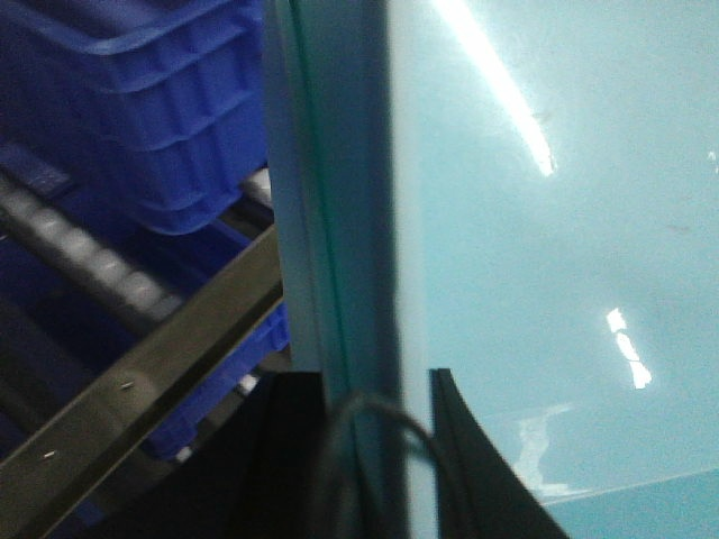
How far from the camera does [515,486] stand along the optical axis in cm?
7.4

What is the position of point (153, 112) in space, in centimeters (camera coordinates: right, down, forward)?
(-13.5, -9.2, 38.7)

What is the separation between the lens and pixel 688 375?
18.9 centimetres

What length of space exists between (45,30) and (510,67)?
33.3 centimetres

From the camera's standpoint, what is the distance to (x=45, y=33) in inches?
14.23

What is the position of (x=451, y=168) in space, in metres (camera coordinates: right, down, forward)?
(0.028, -0.020, 0.150)

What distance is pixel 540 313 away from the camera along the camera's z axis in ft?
0.546

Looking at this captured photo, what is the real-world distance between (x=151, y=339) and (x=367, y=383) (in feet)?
1.122

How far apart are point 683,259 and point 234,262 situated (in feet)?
1.042

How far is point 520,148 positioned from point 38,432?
1.138ft

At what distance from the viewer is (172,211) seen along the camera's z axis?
461 millimetres

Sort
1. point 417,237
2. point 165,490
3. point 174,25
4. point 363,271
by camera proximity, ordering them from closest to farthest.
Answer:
1. point 165,490
2. point 363,271
3. point 417,237
4. point 174,25

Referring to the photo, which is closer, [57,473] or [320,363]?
[320,363]

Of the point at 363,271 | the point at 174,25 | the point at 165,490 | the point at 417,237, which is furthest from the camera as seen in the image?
the point at 174,25

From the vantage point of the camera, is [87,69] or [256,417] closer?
[256,417]

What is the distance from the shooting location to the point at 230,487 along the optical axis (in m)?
0.073

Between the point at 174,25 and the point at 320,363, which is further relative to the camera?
the point at 174,25

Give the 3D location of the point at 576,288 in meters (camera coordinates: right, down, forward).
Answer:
(0.068, 0.013, 0.166)

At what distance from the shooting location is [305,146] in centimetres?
9.8

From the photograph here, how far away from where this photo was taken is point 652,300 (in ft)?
0.579

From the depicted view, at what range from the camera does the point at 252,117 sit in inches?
18.14

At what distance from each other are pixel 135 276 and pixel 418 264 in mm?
430

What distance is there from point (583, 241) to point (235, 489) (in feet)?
0.426
